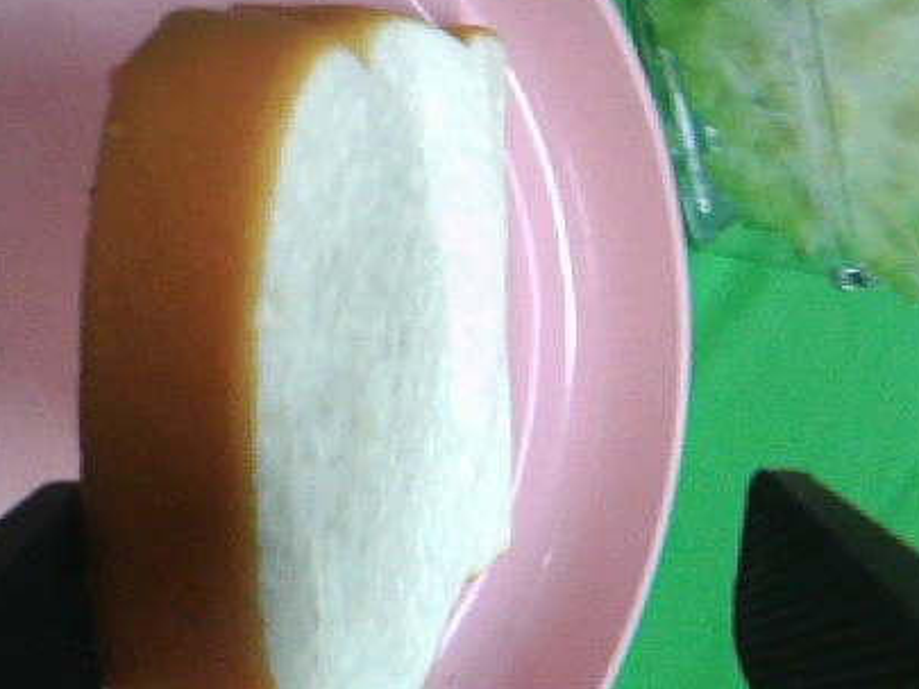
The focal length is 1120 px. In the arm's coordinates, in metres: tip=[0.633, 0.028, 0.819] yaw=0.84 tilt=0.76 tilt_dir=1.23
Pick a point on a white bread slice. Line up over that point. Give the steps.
White bread slice: pixel (296, 384)
Going straight down, the gripper lands at: (68, 409)
Offset right in the picture: about -0.018 m, ignoring height (the point only appears right of the landing spot because of the viewpoint)
Offset up in the picture: about 0.022 m
Picture right, in the arm's axes = (cos(yaw), sin(yaw)) = (cos(0.84), sin(0.84)) = (0.667, 0.745)
Picture up, in the arm's axes = (-sin(yaw), cos(yaw)) = (-0.745, 0.667)
Move = offset right * picture right + offset up * picture up = -0.018 * (0.667, 0.745) + 0.022 * (-0.745, 0.667) = (-0.028, 0.001) m
New position = tip + move = (0.633, 0.028) + (-0.028, 0.001) = (0.605, 0.029) m
Distance to move = sqrt((-0.028)^2 + 0.001^2) = 0.028 m
Already lined up (within 0.02 m)? 0.028 >= 0.02, so no
